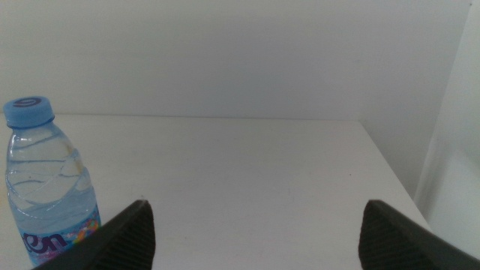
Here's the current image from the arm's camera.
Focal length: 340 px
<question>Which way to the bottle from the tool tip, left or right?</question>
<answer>left</answer>
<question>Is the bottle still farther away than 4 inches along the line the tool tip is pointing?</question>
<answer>yes</answer>
